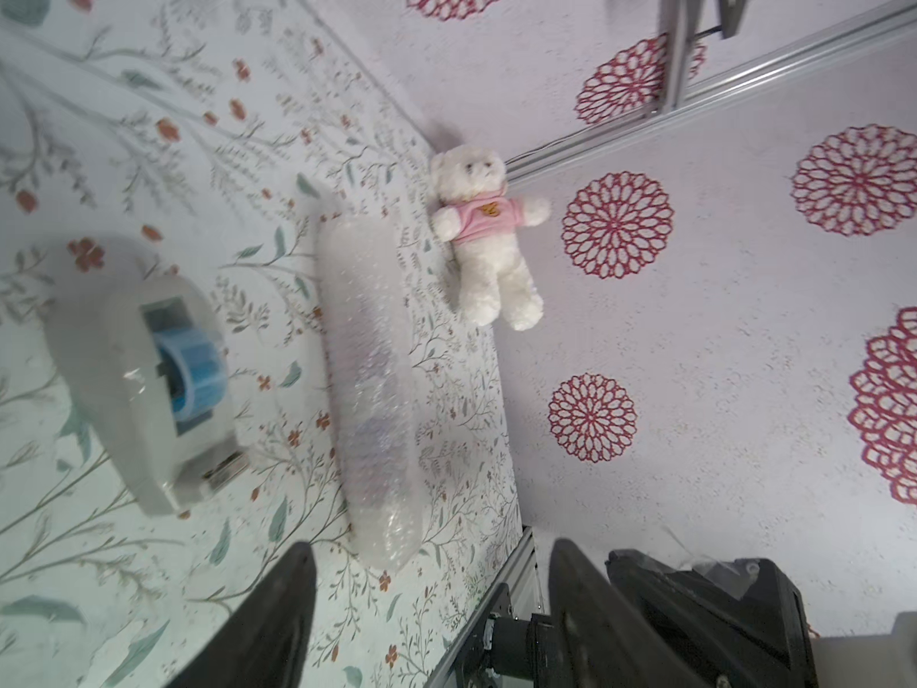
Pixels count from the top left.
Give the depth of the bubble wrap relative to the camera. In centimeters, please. 32.1 centimeters
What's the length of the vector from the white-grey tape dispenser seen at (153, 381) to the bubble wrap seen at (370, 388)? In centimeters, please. 16.2 centimeters
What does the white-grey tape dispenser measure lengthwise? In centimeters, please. 10.8 centimeters
